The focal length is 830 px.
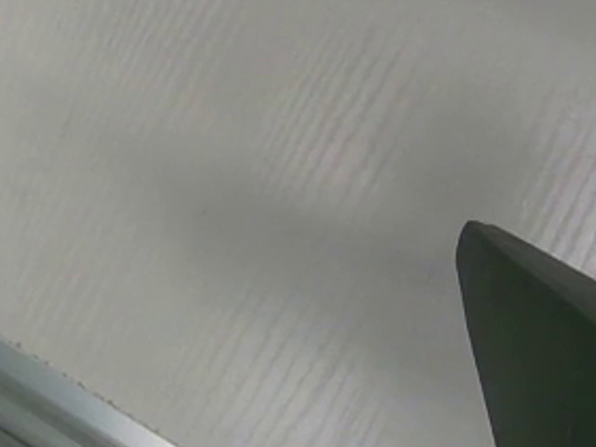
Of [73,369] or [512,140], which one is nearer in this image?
[512,140]

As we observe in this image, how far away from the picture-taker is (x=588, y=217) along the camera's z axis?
0.801 ft

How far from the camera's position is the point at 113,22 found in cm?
26.0

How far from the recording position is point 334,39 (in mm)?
250

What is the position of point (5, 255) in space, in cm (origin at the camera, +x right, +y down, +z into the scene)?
(-9.8, 1.1, 27.1)

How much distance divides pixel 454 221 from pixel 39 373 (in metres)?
0.14

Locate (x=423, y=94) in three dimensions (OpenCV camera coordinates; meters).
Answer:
(0.037, -0.039, 0.248)

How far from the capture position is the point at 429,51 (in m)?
0.25

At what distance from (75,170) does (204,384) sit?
0.08 meters

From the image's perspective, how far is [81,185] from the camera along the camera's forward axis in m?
0.27

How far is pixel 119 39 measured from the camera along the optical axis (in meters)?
0.26

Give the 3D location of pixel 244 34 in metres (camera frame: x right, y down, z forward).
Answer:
(-0.017, -0.059, 0.254)

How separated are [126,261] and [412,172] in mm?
95

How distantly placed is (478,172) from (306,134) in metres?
0.05

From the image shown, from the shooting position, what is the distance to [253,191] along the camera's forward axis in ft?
0.84

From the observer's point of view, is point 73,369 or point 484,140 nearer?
point 484,140

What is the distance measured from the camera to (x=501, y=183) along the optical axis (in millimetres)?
247

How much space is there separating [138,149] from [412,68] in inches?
3.51

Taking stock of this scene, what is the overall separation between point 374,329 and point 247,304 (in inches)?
1.56

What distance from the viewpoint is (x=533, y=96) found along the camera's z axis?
9.59 inches
